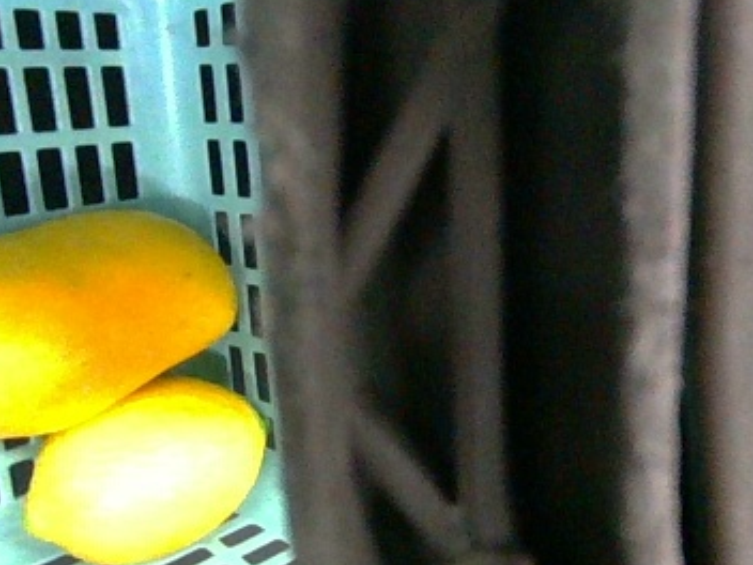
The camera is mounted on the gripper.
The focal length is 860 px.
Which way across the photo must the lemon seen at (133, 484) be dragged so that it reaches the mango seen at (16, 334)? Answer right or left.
Left
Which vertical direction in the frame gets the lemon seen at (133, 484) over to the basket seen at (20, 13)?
Up
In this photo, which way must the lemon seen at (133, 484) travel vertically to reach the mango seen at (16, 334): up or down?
Up
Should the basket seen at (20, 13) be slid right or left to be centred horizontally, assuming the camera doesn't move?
Right
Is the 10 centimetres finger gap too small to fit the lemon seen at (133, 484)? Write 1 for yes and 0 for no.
0
